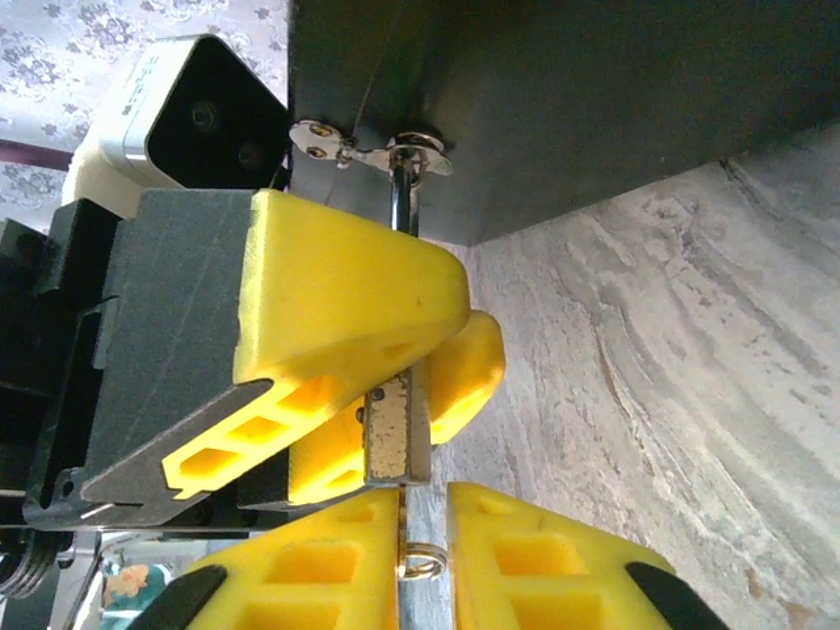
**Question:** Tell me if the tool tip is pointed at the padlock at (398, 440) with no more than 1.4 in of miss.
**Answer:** yep

